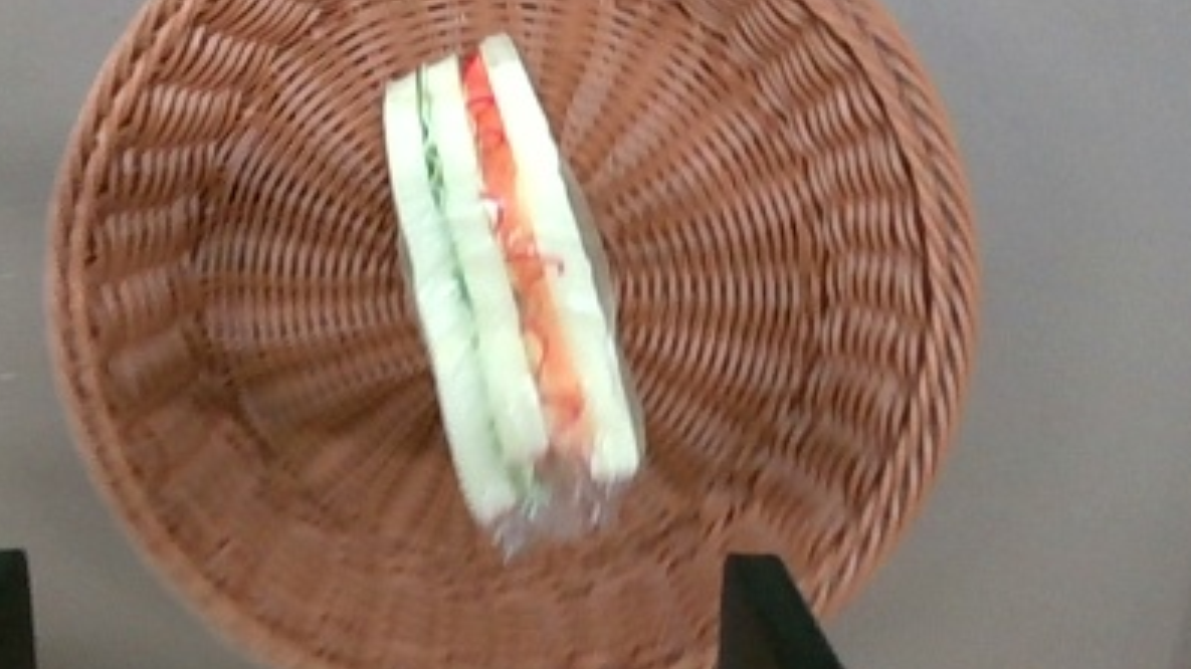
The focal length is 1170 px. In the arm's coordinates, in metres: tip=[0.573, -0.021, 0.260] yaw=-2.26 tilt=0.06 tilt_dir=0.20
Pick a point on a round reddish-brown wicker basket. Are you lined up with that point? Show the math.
Round reddish-brown wicker basket: at (743, 106)
Going straight down, the gripper lands at: (451, 309)
Gap right in the image ≈ 0.094 m
Gap up in the image ≈ 0.051 m
Image right, in the arm's axes = (cos(yaw), sin(yaw)) = (cos(-2.26), sin(-2.26)) = (-0.636, -0.772)
Image up, in the arm's axes = (-sin(yaw), cos(yaw)) = (0.772, -0.636)
Move = gap right · image right + gap up · image up = 0.094 · (-0.636, -0.772) + 0.051 · (0.772, -0.636) = (-0.020, -0.105) m
Target = tip + move = (0.573, -0.021) + (-0.020, -0.105) = (0.553, -0.126) m
Length of the move = √((-0.020)² + (-0.105)²) = 0.107 m
Lined up (within 0.02 m)? 0.107 ≥ 0.02, so no
